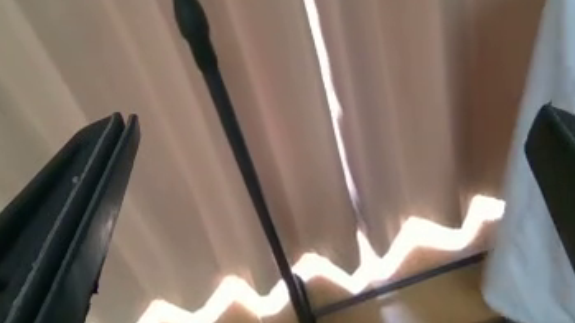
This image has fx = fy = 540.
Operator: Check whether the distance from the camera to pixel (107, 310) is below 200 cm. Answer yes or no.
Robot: yes
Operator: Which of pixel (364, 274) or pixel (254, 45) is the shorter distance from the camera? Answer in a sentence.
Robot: The closer one is pixel (254, 45).
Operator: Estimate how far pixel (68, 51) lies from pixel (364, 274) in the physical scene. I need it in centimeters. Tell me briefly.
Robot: Looks like 81.5 cm.
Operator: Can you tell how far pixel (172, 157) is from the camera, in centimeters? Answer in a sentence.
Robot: It's about 97.3 cm away.
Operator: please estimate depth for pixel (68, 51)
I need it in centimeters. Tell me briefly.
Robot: Somewhere near 76.5 cm.
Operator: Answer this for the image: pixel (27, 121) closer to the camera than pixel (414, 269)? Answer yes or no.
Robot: yes
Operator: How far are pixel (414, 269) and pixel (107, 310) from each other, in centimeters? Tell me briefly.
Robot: Close to 70.7 cm.
